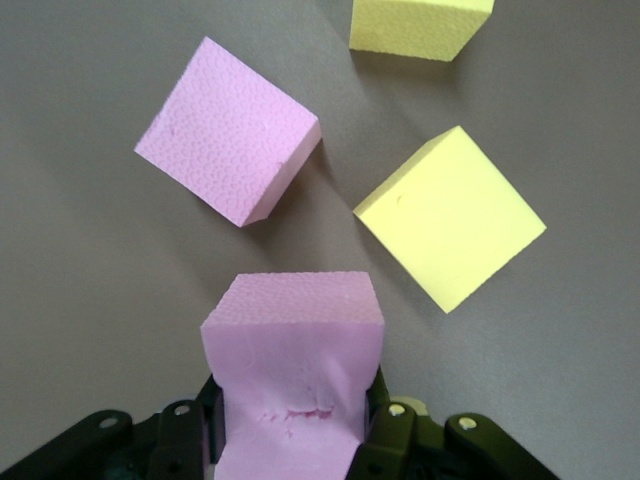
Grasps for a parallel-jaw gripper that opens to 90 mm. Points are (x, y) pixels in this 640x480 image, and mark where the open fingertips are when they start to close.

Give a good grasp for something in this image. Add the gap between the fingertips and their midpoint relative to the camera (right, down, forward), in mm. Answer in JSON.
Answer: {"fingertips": [[368, 263], [504, 171]], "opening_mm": 85, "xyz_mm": [59, -14, 204]}

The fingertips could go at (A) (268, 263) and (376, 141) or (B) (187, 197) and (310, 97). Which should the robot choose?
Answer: B

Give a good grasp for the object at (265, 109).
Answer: [[178, 192], [310, 94]]

